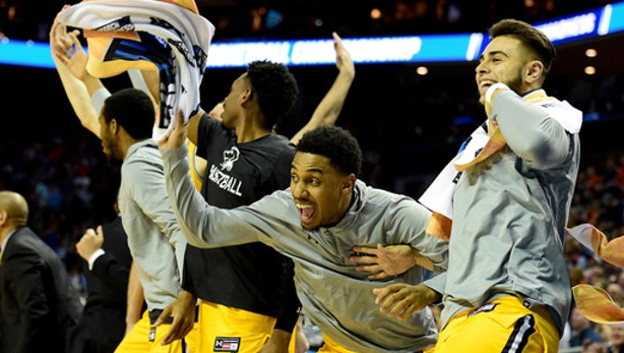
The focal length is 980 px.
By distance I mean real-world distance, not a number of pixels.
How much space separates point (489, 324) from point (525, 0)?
71.8 ft

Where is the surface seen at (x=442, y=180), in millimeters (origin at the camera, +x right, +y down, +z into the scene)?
(464, 14, 3465)

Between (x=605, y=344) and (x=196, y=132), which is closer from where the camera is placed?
(x=196, y=132)

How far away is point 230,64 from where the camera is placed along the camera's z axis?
77.7 ft

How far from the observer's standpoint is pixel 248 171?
175 inches

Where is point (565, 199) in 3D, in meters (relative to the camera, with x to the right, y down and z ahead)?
(0.86, 0.08, 3.29)

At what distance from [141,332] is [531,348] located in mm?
2517

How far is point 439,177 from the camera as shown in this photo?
11.4ft

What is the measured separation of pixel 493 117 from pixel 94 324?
139 inches

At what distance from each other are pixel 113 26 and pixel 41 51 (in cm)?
2190

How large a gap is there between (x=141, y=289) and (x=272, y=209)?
1.67 m

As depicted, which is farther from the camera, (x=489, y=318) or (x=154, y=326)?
(x=154, y=326)

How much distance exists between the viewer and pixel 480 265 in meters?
3.08

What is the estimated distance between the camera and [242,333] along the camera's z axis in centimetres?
434

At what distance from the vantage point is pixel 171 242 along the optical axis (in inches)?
188

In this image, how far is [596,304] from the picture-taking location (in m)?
3.26

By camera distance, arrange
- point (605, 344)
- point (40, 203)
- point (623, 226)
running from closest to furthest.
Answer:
point (605, 344)
point (623, 226)
point (40, 203)

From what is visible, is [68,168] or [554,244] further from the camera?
[68,168]

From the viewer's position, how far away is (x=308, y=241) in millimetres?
3966

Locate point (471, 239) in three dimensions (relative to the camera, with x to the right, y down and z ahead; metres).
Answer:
(0.51, 0.20, 3.12)

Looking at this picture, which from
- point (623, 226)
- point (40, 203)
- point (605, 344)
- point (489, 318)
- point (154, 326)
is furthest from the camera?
point (40, 203)

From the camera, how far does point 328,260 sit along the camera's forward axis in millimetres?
3941

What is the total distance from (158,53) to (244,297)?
3.90 feet
